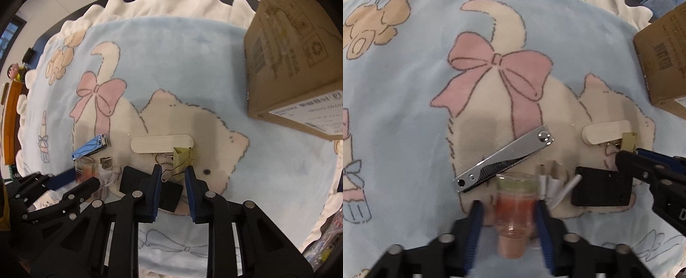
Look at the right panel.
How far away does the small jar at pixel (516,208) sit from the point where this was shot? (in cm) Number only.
10.6
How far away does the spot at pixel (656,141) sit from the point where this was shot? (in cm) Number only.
16.8
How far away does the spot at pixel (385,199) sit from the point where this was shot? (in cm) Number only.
10.1
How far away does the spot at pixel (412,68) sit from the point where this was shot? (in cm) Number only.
11.7
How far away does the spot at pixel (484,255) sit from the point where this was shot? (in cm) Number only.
11.3
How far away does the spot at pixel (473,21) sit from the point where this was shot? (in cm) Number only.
13.4
